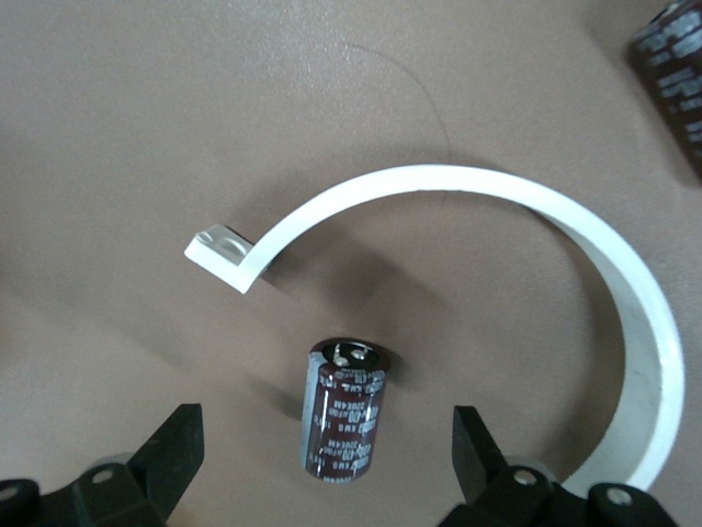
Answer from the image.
Prompt: Is the white C-shaped clip or is the dark upright electrolytic capacitor the farther one from the camera?
Response: dark upright electrolytic capacitor

Prompt: Determine the physical width of the dark upright electrolytic capacitor. In inches, please. Digits only.
Response: 1.1

Prompt: The dark upright electrolytic capacitor: how long, in inches? Digits only.
Response: 2.1

